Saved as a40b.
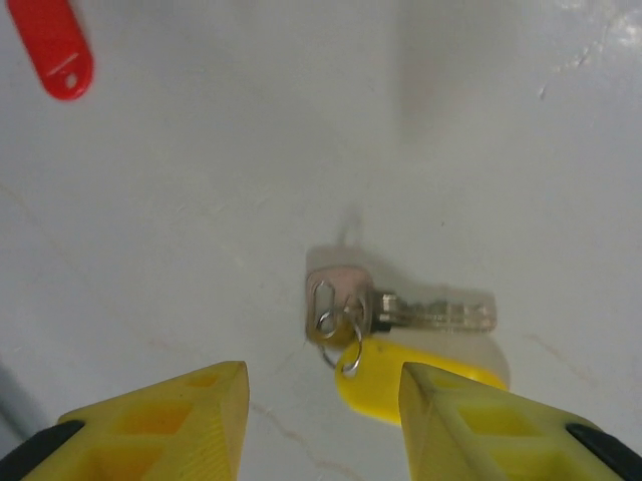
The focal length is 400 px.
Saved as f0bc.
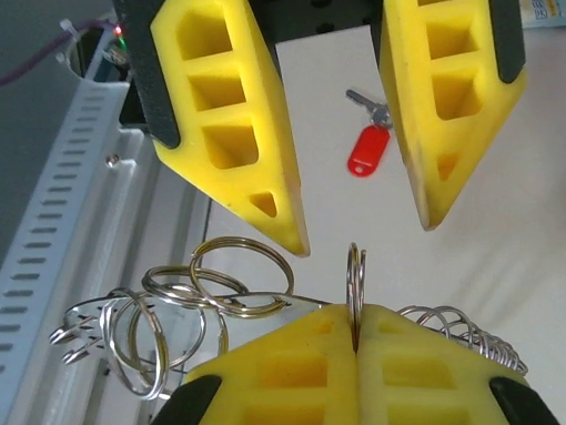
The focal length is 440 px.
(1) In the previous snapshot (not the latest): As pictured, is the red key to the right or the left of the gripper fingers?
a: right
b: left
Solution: b
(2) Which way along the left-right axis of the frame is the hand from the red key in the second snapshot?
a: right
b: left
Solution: b
